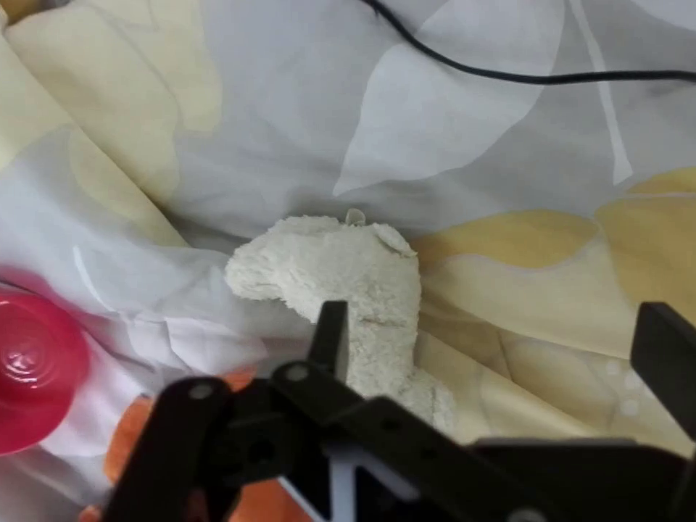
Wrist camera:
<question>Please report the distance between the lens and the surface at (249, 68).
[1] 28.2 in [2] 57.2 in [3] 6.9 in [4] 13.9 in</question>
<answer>4</answer>
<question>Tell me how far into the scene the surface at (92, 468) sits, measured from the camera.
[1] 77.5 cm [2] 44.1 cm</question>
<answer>2</answer>
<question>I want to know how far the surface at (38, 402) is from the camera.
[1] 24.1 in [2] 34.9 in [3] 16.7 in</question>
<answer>3</answer>
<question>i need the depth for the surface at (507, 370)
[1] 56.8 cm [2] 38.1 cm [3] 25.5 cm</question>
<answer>2</answer>
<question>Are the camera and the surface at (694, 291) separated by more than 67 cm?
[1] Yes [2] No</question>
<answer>2</answer>
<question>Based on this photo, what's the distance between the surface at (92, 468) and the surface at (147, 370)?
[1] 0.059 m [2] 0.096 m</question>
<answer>2</answer>
